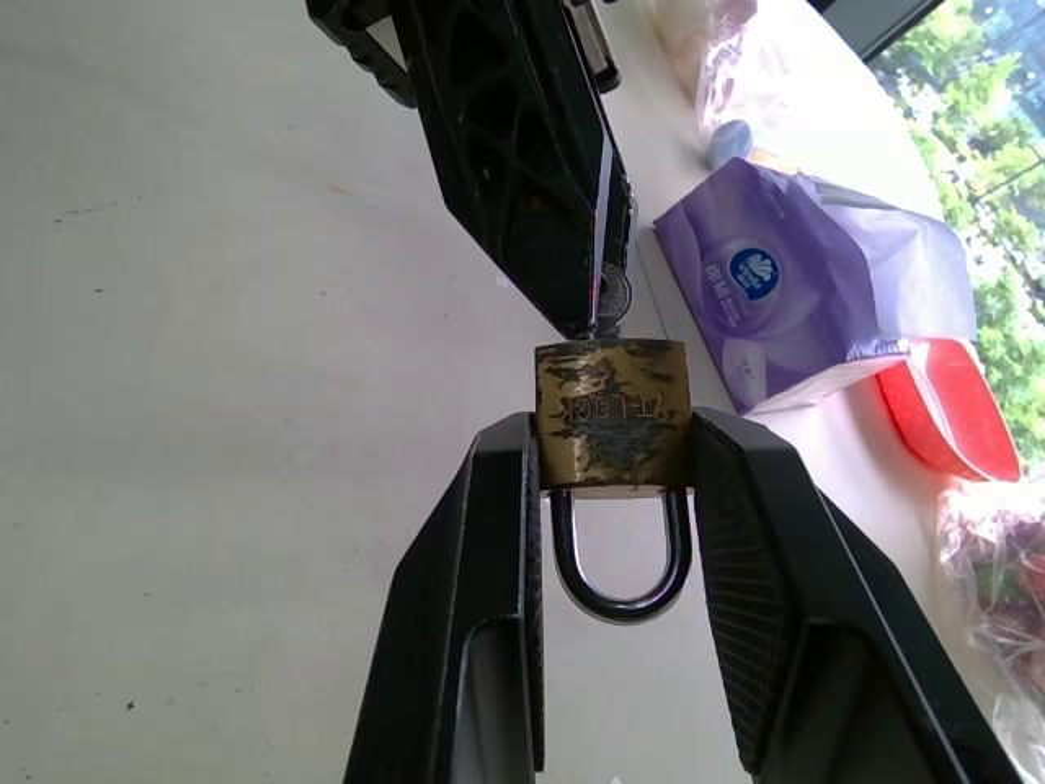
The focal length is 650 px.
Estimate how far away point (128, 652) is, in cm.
13.4
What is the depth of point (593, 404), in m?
0.10
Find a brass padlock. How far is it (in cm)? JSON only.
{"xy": [613, 417], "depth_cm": 9.8}
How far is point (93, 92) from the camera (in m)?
0.19
